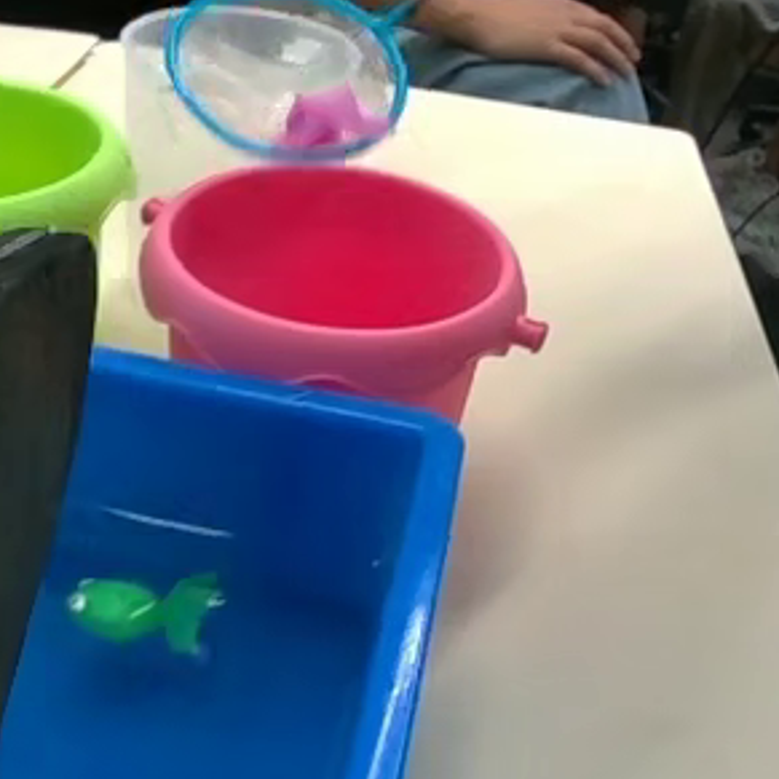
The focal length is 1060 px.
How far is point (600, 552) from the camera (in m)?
0.348
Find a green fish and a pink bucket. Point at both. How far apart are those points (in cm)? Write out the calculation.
Green fish: pixel (116, 609), depth ≈ 26.8 cm
Pink bucket: pixel (368, 282), depth ≈ 36.9 cm
Offset in the image plane ≈ 10.6 cm
Depth offset = 36.9 - 26.8 = 10.1 cm
Distance = sqrt(offset in the image plane^2 + depth offset^2) = sqrt(10.6^2 + 10.1^2) = 14.6 cm
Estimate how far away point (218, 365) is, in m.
0.287
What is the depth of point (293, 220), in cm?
36.6
